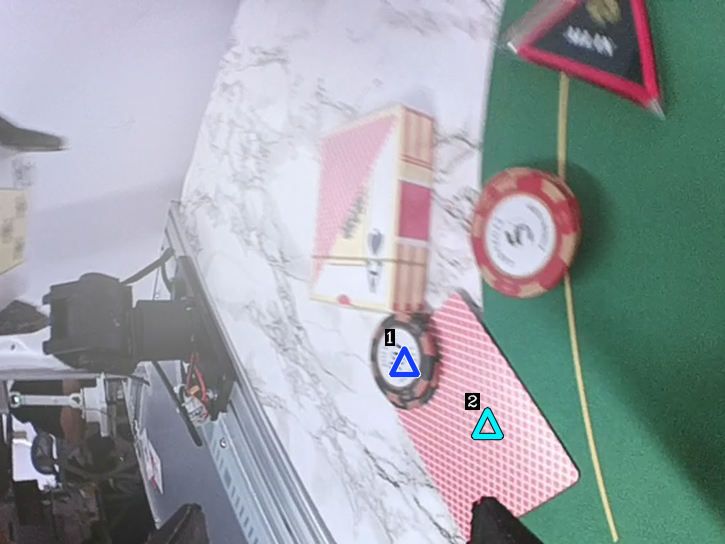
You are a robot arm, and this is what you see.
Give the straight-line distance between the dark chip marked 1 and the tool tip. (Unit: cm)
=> 10.3 cm, roughly.
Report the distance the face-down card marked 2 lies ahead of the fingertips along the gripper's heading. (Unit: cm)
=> Roughly 6.1 cm.
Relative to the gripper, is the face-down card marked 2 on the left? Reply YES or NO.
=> NO
